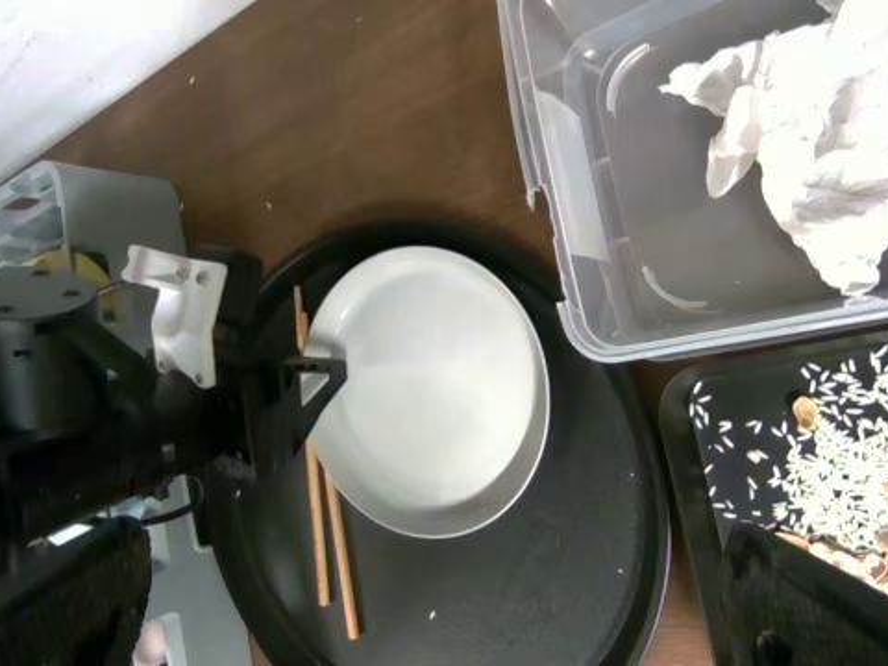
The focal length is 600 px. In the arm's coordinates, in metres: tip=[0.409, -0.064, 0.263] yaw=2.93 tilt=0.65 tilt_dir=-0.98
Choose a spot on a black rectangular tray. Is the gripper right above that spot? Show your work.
Black rectangular tray: pixel (755, 385)
Where the gripper would land: (668, 398)
Gap right in the picture ≈ 0.042 m
Gap up in the picture ≈ 0.008 m
Picture right, in the arm's axes = (cos(yaw), sin(yaw)) = (cos(2.93), sin(2.93)) = (-0.978, 0.210)
Picture up, in the arm's axes = (-sin(yaw), cos(yaw)) = (-0.210, -0.978)
Move = gap right × picture right + gap up × picture up = 0.042 × (-0.978, 0.210) + 0.008 × (-0.210, -0.978) = (-0.043, 0.001) m
Target = tip + move = (0.409, -0.064) + (-0.043, 0.001) = (0.366, -0.063) m
Distance to move = √((-0.043)² + 0.001²) = 0.043 m
Lined up (within 0.02 m)? 0.043 ≥ 0.02, so no
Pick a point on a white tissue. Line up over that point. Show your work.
White tissue: pixel (850, 98)
Where the gripper would land: (668, 398)
Gap right in the picture ≈ 0.079 m
Gap up in the picture ≈ 0.137 m
Picture right, in the arm's axes = (cos(yaw), sin(yaw)) = (cos(2.93), sin(2.93)) = (-0.978, 0.210)
Picture up, in the arm's axes = (-sin(yaw), cos(yaw)) = (-0.210, -0.978)
Move = gap right × picture right + gap up × picture up = 0.079 × (-0.978, 0.210) + 0.137 × (-0.210, -0.978) = (-0.106, -0.117) m
Target = tip + move = (0.409, -0.064) + (-0.106, -0.117) = (0.303, -0.181) m
Distance to move = √((-0.106)² + (-0.117)²) = 0.158 m
Lined up already (within 0.02 m)? 0.158 ≥ 0.02, so no
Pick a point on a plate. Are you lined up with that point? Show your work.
Plate: pixel (430, 431)
Where the gripper would land: (668, 398)
Gap right in the picture ≈ -0.149 m
Gap up in the picture ≈ -0.031 m
Picture right, in the arm's axes = (cos(yaw), sin(yaw)) = (cos(2.93), sin(2.93)) = (-0.978, 0.210)
Picture up, in the arm's axes = (-sin(yaw), cos(yaw)) = (-0.210, -0.978)
Move = gap right × picture right + gap up × picture up = -0.149 × (-0.978, 0.210) + (-0.031) × (-0.210, -0.978) = (0.152, -0.001) m
Target = tip + move = (0.409, -0.064) + (0.152, -0.001) = (0.561, -0.065) m
Distance to move = √(0.152² + (-0.001)²) = 0.152 m
Lined up (within 0.02 m)? 0.152 ≥ 0.02, so no
